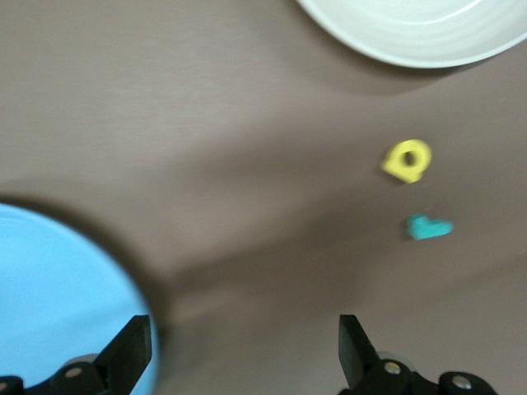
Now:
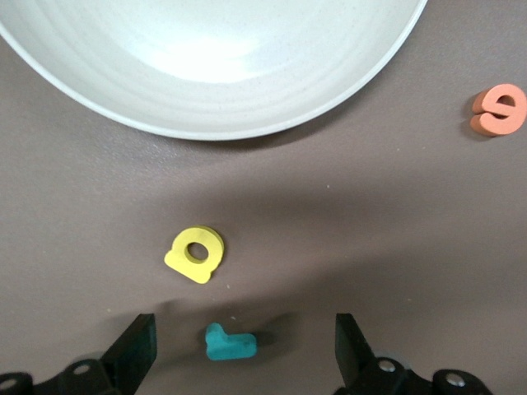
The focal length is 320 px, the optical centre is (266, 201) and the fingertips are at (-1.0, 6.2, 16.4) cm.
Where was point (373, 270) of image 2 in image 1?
out of view
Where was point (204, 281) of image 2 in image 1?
[412, 181]
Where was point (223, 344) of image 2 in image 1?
[423, 226]
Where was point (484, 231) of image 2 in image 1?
out of view
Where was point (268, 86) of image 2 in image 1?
[468, 20]
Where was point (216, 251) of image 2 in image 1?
[423, 159]
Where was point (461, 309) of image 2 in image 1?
out of view
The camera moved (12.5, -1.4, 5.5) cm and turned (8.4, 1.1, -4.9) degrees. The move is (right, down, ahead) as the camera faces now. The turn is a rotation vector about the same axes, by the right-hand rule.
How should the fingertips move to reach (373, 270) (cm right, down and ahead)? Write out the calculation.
In image 1: out of view, so can't triangulate
Depth by eye ≈ 17.4 cm
Right of the camera = (x − centre x) × depth ÷ focal length = (373 − 266) × 17.4 ÷ 320 = 5.8 cm
Down from the camera = (y − centre y) × depth ÷ focal length = (270 − 201) × 17.4 ÷ 320 = 3.8 cm
Offset = (right, down, depth) − fingertips = (5.8, 3.8, 17.4) − (-1.0, 6.2, 16.4) = (6.8, -2.4, 1.0) cm
Is that point where the fingertips would close? no
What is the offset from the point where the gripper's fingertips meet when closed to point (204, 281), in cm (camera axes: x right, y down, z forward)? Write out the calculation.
In image 1: (412, 181)
Lens distortion: small
Corrected for the turn = (412, 181) rotated by (-8.4, -1.1, 4.9) degrees = (404, 240)
Disparity in x = 404 − 204 = 200 px
Pixels from centre = 404 − 266 = 138 px
Depth = (focal length × move right − pixels from centre × move ahead) ÷ disparity = (320 × 12.5 − 138 × 5.5) ÷ 200 = (4000 − 759) ÷ 200 = 3241 ÷ 200 = 16.2 cm
Right of the camera = (x − centre x) × depth ÷ focal length = (204 − 266) × 16.2 ÷ 320 = -3.1 cm
Down from the camera = (y − centre y) × depth ÷ focal length = (281 − 201) × 16.2 ÷ 320 = 4.0 cm
Offset = (right, down, depth) − fingertips = (-3.1, 4.0, 16.2) − (-1.0, 6.2, 16.4) = (-2.1, -2.2, -0.2) cm
Is that point where the fingertips would close? no
